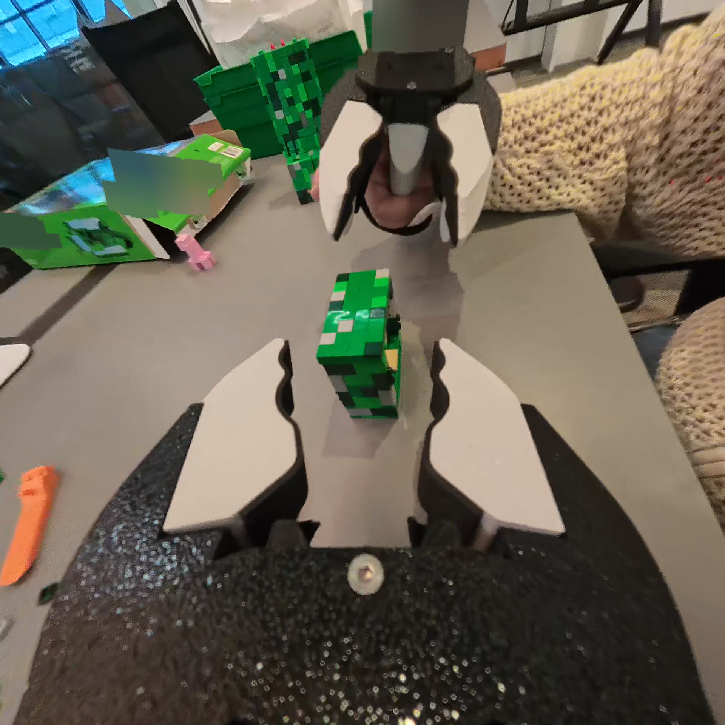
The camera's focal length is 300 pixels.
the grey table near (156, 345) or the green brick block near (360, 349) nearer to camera the green brick block
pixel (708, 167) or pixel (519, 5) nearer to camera pixel (708, 167)
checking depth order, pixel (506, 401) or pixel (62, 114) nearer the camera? pixel (506, 401)
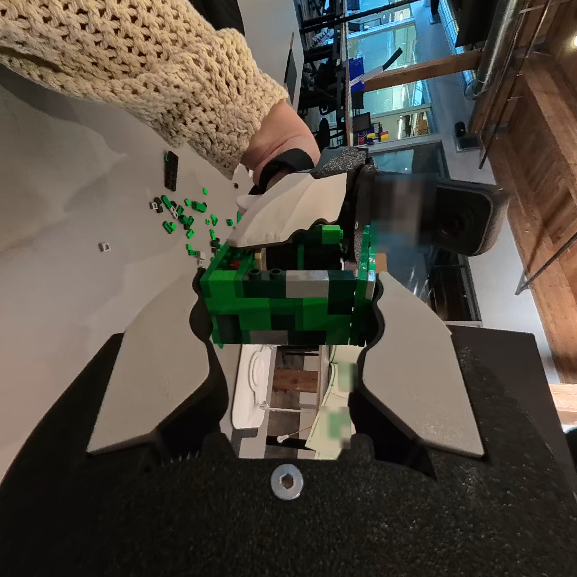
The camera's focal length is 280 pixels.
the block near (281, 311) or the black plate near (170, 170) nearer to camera the block
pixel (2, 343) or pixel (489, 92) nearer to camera pixel (2, 343)
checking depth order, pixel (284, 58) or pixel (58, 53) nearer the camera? pixel (58, 53)
